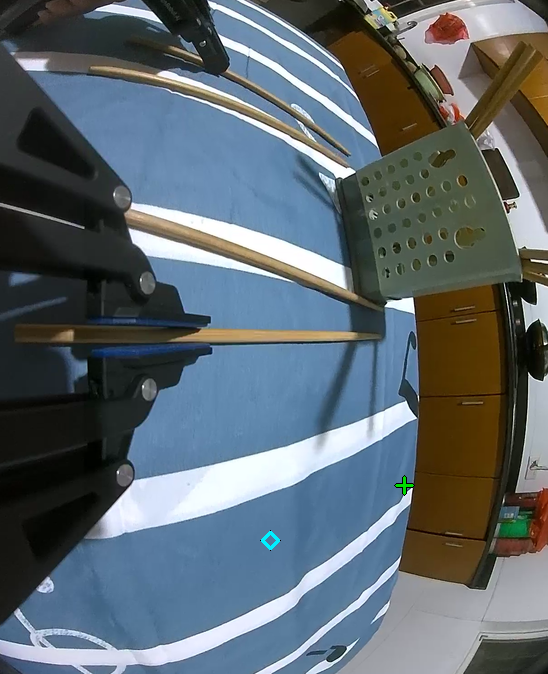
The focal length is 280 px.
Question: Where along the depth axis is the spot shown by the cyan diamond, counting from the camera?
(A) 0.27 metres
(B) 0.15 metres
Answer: (B) 0.15 metres

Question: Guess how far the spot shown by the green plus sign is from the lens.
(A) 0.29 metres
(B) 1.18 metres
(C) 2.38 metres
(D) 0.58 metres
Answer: (A) 0.29 metres

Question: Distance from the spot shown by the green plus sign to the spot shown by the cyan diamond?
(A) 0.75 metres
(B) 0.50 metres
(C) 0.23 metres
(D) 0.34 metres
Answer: (C) 0.23 metres

